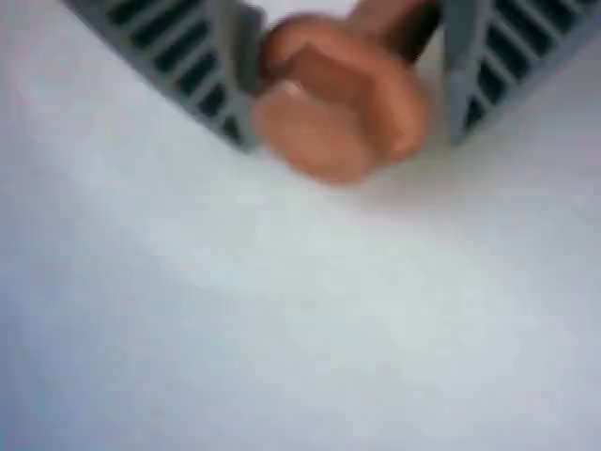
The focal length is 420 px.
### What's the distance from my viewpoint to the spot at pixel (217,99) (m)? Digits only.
0.098

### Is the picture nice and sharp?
No, it looks quite blurry.

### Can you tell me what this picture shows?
A close-up of two ribbed grey gripper fingers on either side of an orange-brown object with a rounded, bolt-like head, above a plain pale surface.

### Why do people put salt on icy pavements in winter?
Salt lowers the freezing point of water, which helps the ice melt.

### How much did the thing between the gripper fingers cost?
I can't tell its price from a photo.

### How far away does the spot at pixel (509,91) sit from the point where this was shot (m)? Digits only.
0.085

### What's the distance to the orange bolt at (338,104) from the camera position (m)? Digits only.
0.083

